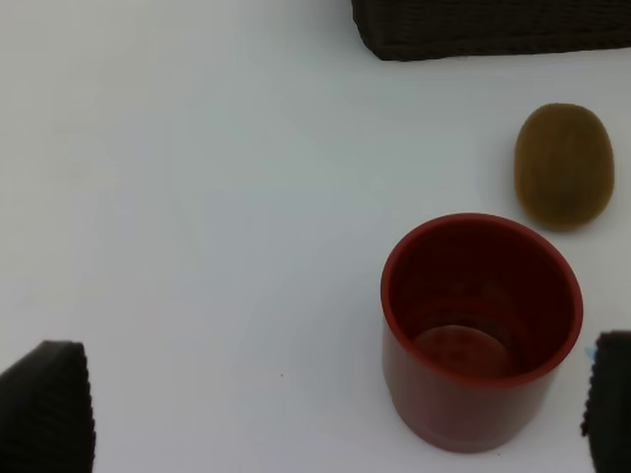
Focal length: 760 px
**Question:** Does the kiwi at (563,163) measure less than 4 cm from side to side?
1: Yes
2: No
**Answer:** 2

